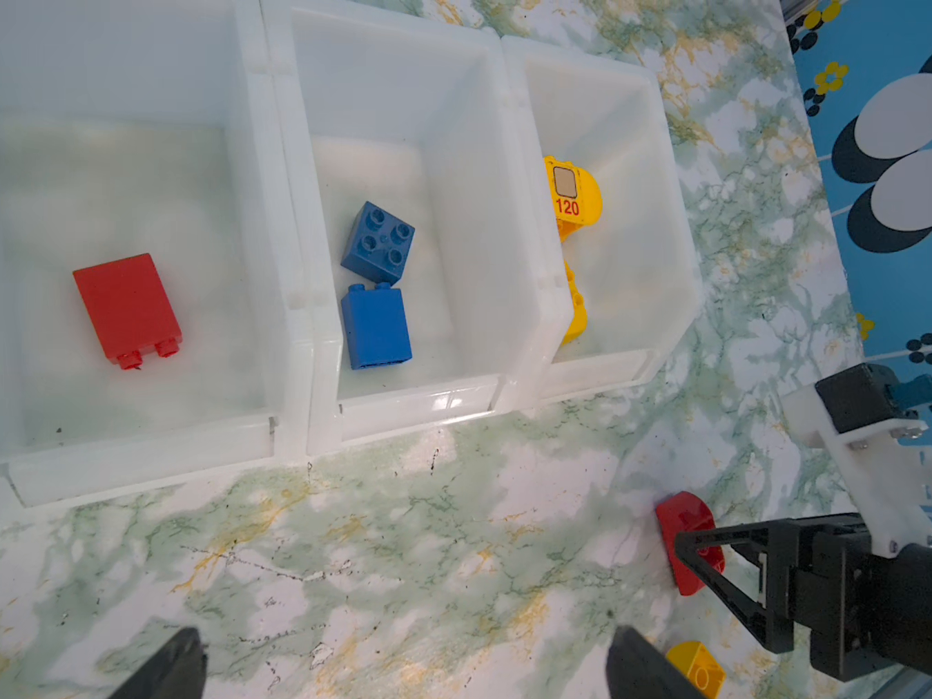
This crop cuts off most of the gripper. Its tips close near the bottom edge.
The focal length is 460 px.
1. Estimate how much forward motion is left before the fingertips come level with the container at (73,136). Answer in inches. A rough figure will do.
Approximately 7 inches.
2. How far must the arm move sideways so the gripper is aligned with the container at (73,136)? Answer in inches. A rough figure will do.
6 inches left.
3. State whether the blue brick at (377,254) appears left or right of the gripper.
Left.
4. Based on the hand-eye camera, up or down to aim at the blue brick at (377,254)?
Up.
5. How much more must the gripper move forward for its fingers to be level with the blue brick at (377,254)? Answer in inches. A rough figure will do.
Approximately 8 inches.
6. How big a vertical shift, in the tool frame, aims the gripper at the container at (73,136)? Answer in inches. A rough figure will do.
3 inches up.
